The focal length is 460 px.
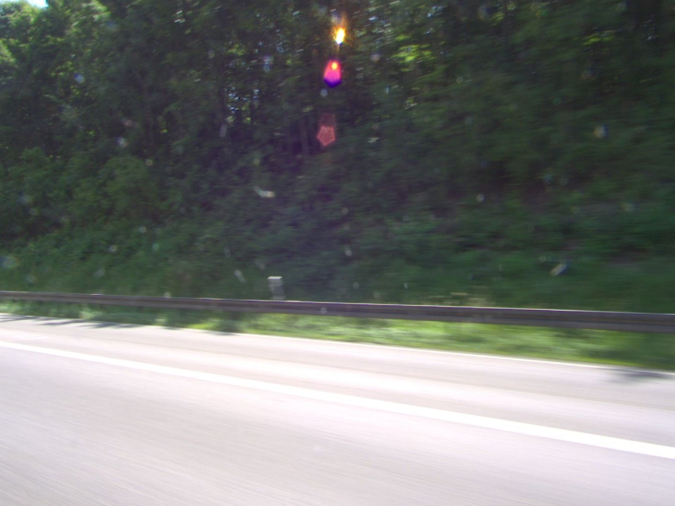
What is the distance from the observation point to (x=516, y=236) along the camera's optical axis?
13.6 metres

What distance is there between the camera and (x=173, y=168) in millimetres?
26154

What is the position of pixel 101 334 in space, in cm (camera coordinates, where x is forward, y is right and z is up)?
(1078, -577, -191)

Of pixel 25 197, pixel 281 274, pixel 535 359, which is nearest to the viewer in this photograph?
pixel 535 359

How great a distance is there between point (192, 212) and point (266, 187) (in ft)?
16.6

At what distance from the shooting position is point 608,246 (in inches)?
483

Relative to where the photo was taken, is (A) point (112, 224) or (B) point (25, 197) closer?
(A) point (112, 224)

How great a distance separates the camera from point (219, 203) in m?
22.7

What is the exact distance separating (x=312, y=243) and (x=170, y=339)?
7.71 m

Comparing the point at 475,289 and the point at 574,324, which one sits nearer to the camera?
the point at 574,324

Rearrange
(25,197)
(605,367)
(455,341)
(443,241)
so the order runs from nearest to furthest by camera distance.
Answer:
1. (605,367)
2. (455,341)
3. (443,241)
4. (25,197)

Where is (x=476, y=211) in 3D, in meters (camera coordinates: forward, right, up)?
(15.87, 4.68, 1.32)

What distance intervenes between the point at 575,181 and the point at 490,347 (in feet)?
34.0

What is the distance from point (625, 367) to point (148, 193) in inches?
890

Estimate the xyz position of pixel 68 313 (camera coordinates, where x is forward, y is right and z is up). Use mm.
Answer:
(15055, -9216, -1985)

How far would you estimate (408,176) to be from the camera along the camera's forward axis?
17.8 meters

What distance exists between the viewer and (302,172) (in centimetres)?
2630

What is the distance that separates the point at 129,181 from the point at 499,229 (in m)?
18.8

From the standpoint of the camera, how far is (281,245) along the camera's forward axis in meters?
16.9

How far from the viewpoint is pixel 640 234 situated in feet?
39.3

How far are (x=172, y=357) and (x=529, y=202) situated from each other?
12.9 metres

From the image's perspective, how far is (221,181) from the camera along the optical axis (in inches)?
986

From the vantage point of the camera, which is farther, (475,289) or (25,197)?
(25,197)
